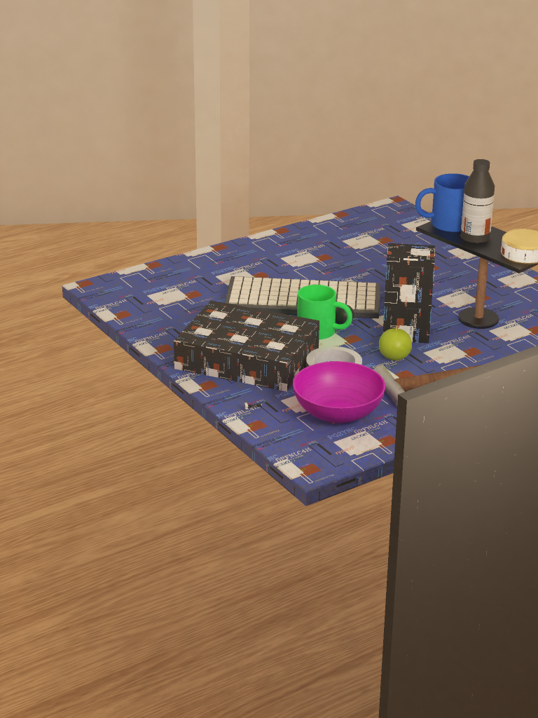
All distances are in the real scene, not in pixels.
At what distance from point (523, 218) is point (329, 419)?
8.903 ft

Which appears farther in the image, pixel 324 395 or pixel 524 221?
pixel 524 221

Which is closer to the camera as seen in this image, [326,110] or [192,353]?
[192,353]

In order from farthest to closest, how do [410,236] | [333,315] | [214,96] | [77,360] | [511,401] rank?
1. [77,360]
2. [214,96]
3. [410,236]
4. [333,315]
5. [511,401]

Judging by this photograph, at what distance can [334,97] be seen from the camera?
4839mm

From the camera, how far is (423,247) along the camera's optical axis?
2.731m

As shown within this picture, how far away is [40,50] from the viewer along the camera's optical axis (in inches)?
183.70

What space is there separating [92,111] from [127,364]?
105.4 centimetres

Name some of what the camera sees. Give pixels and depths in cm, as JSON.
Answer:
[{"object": "mug", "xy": [321, 308], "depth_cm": 274.9}]

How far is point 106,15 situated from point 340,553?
6.807ft

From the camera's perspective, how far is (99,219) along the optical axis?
496.8cm

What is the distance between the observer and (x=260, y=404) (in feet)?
8.391

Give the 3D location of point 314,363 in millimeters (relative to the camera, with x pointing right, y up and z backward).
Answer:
(82, -8, -2653)

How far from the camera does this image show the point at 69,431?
383.1 cm

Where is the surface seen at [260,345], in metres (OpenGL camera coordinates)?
(-0.016, 0.024, -2.638)

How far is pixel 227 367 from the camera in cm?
263.5

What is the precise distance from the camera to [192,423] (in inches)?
152.44

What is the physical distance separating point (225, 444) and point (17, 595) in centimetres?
75.7
